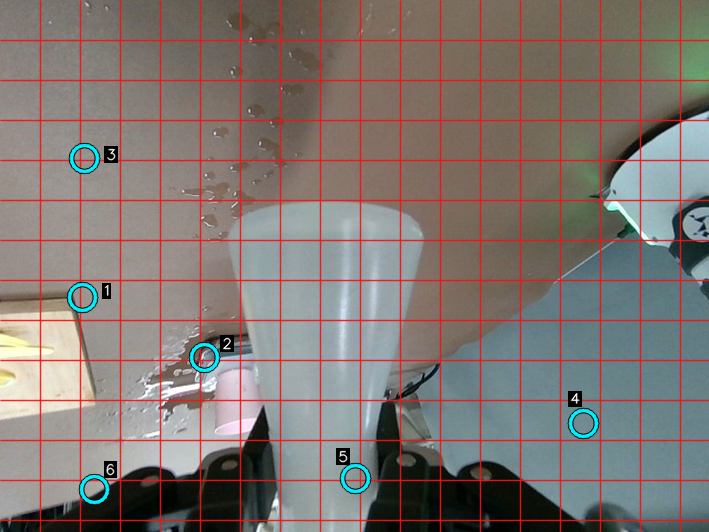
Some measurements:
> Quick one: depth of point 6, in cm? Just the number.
137.8
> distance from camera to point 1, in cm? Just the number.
46.4
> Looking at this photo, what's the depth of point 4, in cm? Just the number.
144.7
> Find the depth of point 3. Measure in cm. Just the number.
31.5
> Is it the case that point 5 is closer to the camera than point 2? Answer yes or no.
Yes.
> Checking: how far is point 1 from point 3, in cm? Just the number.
21.0
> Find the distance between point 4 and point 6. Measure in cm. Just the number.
163.4
